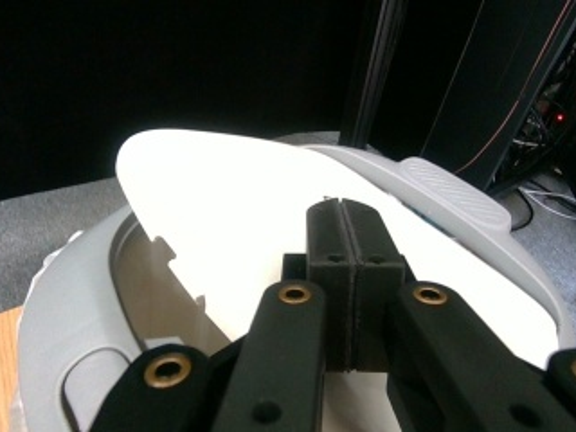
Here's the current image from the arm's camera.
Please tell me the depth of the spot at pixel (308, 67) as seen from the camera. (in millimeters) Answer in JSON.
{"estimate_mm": 1358}
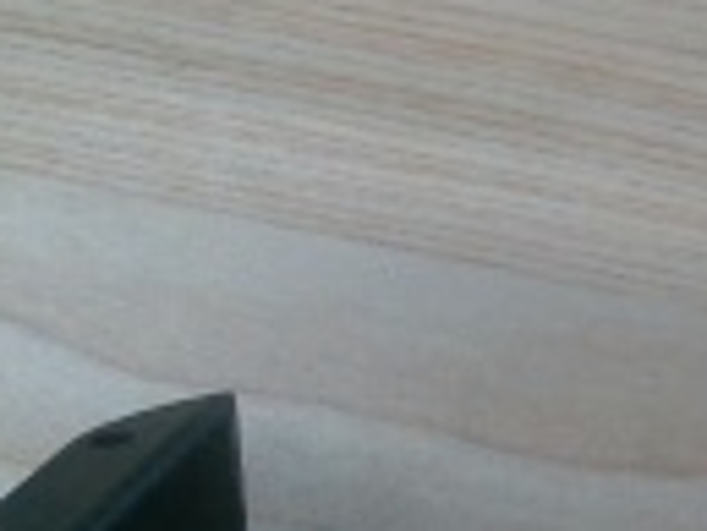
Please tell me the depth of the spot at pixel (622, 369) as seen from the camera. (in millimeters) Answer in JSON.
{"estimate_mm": 110}
